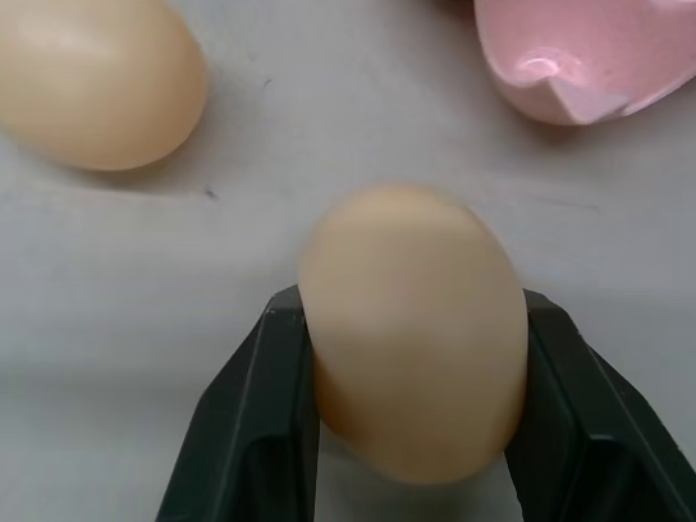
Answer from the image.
**Question:** I'd like the distance from the camera to point column 513, row 9.
[A] 10.9 centimetres [B] 61.4 centimetres [C] 19.3 centimetres [D] 34.5 centimetres
**Answer:** A

**Question:** Looking at this photo, what's the depth of point column 639, row 50?
[A] 19.4 centimetres [B] 11.0 centimetres
**Answer:** B

**Question:** Using depth, how far is point column 346, row 207 from point column 403, row 342?
[A] 4.9 centimetres [B] 1.5 centimetres [C] 8.8 centimetres [D] 2.7 centimetres
**Answer:** D

**Question:** How much farther into the scene does point column 580, row 17 lie than point column 346, row 207?
[A] 2.6 centimetres [B] 12.5 centimetres [C] 5.8 centimetres
**Answer:** A

